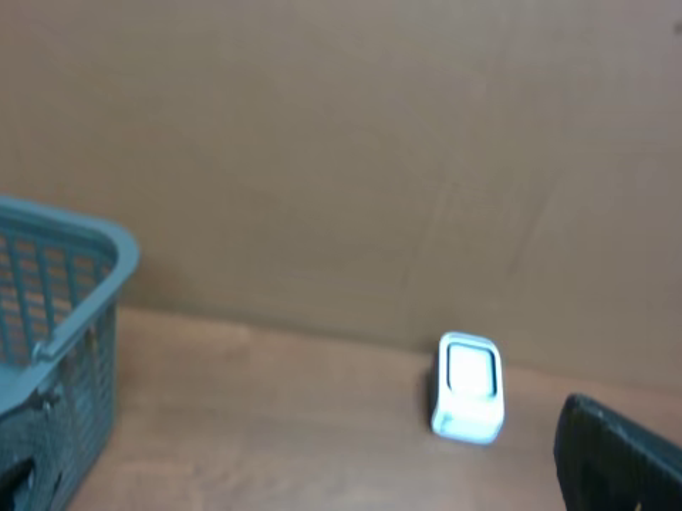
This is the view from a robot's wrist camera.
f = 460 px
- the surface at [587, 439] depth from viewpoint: 0.08 meters
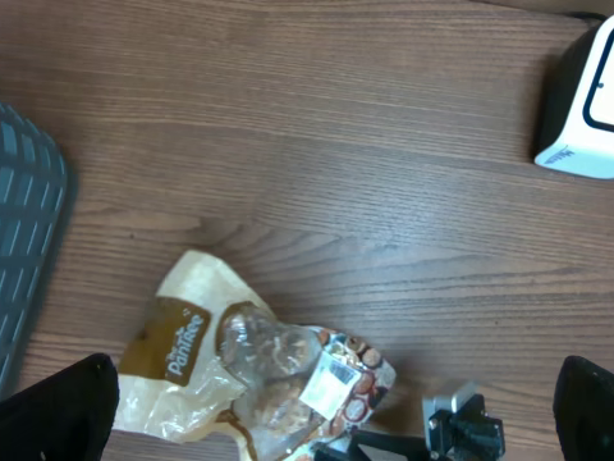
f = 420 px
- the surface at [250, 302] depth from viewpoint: 0.38 meters
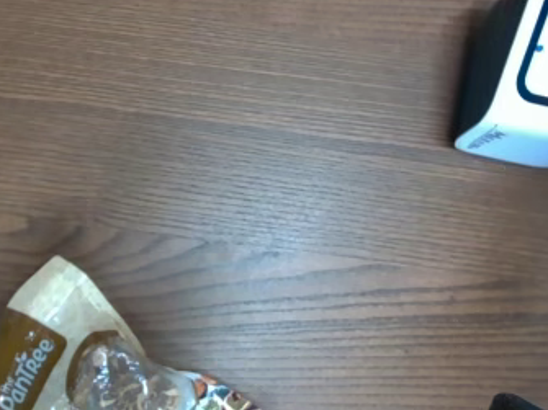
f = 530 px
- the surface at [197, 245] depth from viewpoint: 0.39 meters
